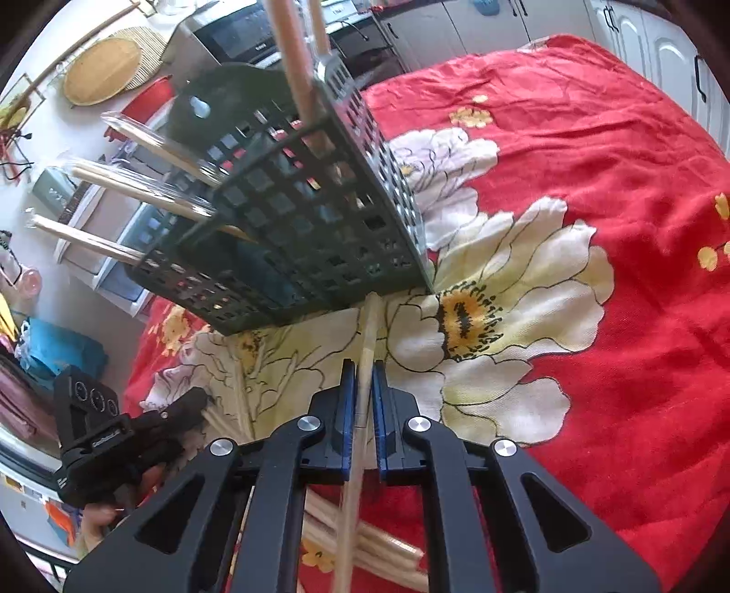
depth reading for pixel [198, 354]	22.0 cm
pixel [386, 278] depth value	14.4 cm
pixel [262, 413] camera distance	15.9 cm
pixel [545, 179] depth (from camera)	13.5 cm
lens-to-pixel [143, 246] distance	15.5 cm
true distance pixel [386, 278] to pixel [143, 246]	17.3 cm
